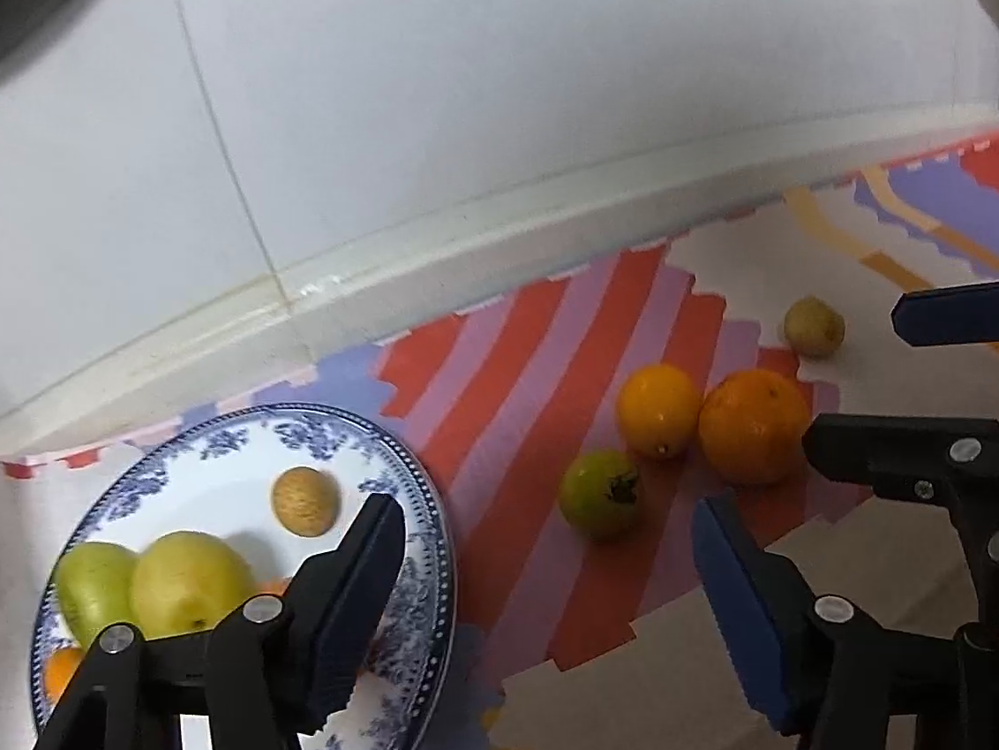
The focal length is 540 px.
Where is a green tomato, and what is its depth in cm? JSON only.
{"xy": [599, 490], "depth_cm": 17.1}
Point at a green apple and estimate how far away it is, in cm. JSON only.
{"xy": [188, 579], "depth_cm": 13.9}
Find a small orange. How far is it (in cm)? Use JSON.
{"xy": [756, 415], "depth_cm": 17.2}
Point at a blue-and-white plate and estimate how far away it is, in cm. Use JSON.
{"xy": [212, 474], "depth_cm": 22.7}
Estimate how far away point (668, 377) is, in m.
0.20
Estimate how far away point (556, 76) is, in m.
0.26
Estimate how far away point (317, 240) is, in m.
0.26
